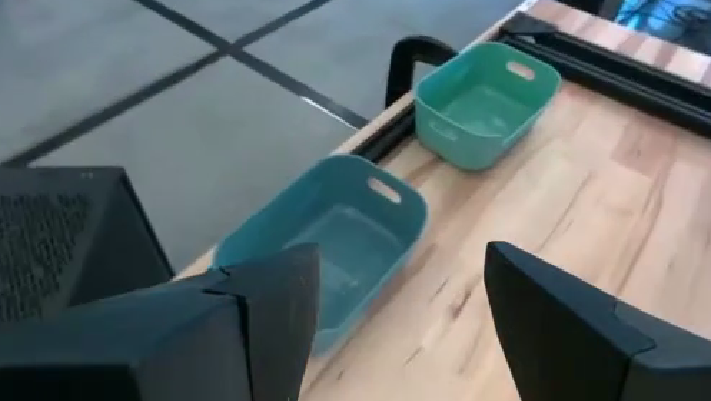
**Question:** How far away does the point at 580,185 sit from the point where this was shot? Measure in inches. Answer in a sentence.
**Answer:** As far as I can tell, the point at 580,185 is 18.3 inches from the camera.

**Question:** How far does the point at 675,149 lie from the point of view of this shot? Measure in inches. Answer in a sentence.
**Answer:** The point at 675,149 lies at roughly 19.8 inches from the camera.

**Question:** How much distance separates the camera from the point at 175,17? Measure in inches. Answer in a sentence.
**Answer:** The camera's distance to the point at 175,17 comes out to 89.6 inches.

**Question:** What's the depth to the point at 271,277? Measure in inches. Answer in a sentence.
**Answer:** The point at 271,277 lies at roughly 3.2 inches from the camera.

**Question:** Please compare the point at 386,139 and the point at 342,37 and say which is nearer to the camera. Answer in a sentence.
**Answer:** Of the point at 342,37 and the point at 386,139, the one nearer the lens is the point at 386,139.

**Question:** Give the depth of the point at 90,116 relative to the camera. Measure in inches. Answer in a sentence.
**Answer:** From the lens, the point at 90,116 is about 70.3 inches away.

